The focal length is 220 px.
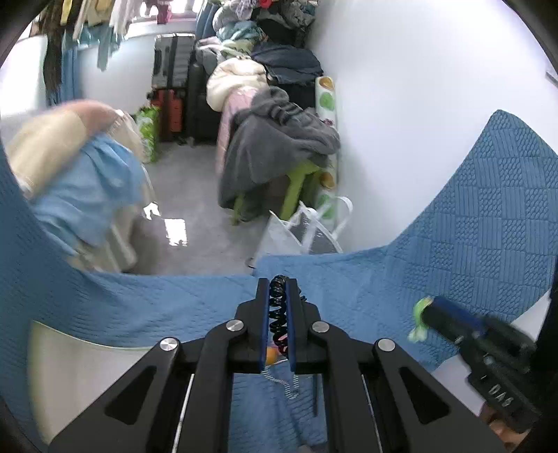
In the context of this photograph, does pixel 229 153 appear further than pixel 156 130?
No

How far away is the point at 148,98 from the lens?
3.419 ft

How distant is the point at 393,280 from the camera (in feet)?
1.470

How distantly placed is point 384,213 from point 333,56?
838 millimetres

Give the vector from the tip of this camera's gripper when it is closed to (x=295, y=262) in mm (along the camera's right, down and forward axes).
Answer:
(37, 29, 283)

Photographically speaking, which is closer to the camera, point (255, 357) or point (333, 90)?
point (255, 357)

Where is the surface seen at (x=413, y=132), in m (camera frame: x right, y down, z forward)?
(0.408, -0.289, 0.495)

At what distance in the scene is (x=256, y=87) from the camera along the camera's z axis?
0.806m

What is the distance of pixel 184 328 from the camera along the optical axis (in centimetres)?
28.0

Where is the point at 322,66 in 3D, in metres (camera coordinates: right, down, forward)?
(0.247, -0.890, 0.901)

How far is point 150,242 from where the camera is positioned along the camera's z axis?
80.8cm

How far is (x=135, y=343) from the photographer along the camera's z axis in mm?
236

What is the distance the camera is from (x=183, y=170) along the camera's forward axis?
1186 millimetres

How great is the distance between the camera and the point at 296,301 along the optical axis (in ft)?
0.305

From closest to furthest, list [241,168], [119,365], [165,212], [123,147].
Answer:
[119,365] < [123,147] < [241,168] < [165,212]

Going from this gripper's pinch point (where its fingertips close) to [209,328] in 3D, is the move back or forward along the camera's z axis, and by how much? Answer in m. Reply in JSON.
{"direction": "forward", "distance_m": 0.160}

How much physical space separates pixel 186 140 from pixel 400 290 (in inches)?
61.39

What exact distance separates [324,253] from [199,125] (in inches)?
46.22

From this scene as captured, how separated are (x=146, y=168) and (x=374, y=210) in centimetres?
126.7

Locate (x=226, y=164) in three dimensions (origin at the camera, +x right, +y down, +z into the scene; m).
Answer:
(-0.204, -0.262, 0.823)

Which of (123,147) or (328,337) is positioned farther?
(123,147)

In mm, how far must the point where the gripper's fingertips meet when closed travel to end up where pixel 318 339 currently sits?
62

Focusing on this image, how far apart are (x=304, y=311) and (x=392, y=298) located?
43.4 cm

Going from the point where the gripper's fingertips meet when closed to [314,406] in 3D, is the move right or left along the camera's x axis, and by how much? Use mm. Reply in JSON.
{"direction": "right", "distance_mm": 56}

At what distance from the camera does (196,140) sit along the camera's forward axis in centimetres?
137.7

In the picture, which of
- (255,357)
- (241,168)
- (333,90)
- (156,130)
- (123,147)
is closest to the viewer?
(255,357)

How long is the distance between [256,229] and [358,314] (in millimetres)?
698
